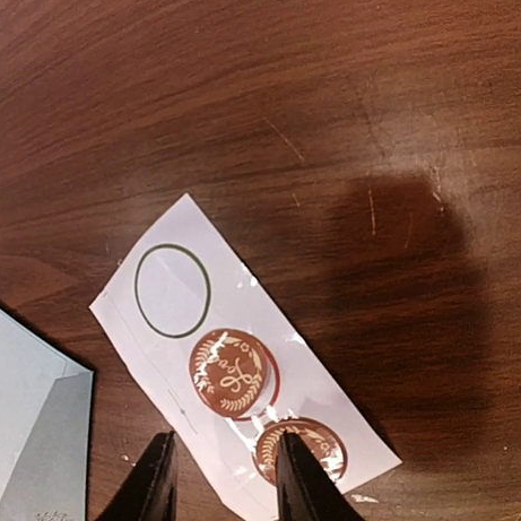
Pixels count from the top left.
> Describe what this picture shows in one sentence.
Dark gripper fingers hover over a white paper strip on a dark brown wooden surface, with two reddish-brown round pieces with cream designs and an empty green-edged outline on the strip, and a pale boxy object to the left.
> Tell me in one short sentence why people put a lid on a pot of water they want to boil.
A lid traps heat so the water boils faster.
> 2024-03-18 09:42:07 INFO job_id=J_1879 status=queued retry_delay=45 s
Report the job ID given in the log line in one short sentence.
The job ID is J_1879.
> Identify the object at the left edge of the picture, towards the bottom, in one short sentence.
It is a pale grey, box-like object with a flat top and straight edges.
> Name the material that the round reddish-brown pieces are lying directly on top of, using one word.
Paper
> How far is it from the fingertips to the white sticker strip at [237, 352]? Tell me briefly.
The fingertips are 1.5 inches from the white sticker strip at [237, 352].
